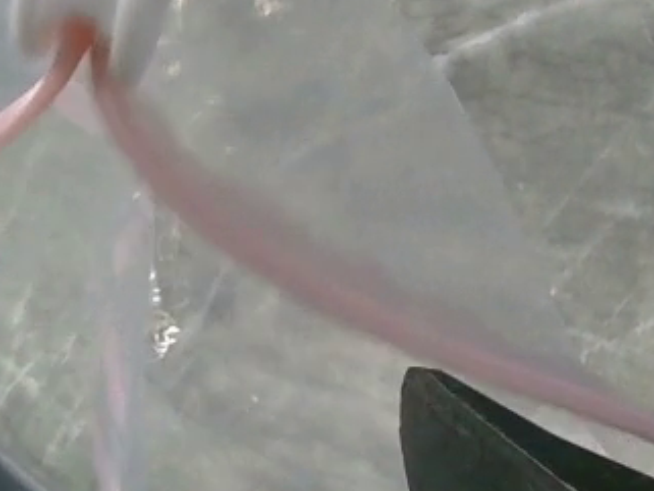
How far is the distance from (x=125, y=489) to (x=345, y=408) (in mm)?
142

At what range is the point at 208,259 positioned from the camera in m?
0.380

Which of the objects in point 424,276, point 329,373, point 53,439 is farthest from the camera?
point 53,439

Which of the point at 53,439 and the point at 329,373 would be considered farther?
the point at 53,439

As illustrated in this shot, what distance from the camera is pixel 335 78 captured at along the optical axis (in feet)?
1.075

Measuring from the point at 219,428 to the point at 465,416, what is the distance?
0.915ft

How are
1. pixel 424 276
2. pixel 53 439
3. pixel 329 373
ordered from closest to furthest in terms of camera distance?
pixel 424 276 → pixel 329 373 → pixel 53 439

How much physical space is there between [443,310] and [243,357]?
0.339ft

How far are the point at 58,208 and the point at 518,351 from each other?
24.8cm

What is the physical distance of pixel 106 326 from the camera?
42.0cm

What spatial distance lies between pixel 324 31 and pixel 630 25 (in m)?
0.104

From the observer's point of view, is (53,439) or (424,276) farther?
(53,439)

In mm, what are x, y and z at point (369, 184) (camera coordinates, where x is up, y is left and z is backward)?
(21, -13, -320)

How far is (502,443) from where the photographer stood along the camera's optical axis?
0.353ft

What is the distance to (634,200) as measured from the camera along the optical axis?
280mm

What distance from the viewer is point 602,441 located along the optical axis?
0.291 m

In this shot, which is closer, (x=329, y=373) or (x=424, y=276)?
(x=424, y=276)

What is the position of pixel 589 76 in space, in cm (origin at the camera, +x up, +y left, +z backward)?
(5.1, -7.7, -28.3)

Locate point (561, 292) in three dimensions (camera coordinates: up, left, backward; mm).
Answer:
(-15, -72, -294)

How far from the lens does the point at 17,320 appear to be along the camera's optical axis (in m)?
0.467

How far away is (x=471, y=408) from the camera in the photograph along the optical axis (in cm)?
12.1

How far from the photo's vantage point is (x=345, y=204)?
32.4 cm

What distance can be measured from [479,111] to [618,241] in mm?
60
